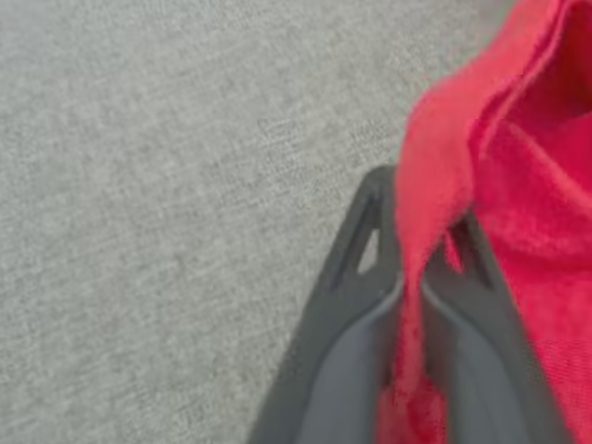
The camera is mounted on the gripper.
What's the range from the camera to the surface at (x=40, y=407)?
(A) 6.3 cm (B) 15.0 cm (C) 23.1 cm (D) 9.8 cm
B

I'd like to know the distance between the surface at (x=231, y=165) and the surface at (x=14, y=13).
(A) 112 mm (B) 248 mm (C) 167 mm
A

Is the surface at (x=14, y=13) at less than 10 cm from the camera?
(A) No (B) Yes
A

